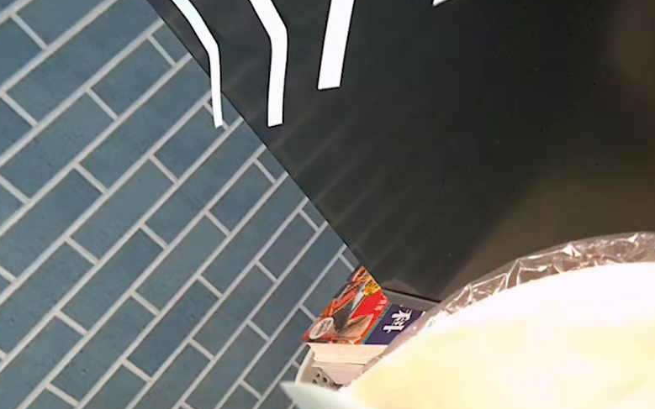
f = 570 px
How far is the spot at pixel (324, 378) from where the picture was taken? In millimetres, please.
720
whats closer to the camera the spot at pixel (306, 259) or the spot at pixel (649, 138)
spot at pixel (649, 138)
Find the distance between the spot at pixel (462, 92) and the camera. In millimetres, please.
243
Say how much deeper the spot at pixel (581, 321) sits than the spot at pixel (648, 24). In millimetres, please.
28
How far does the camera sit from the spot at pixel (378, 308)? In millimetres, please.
658
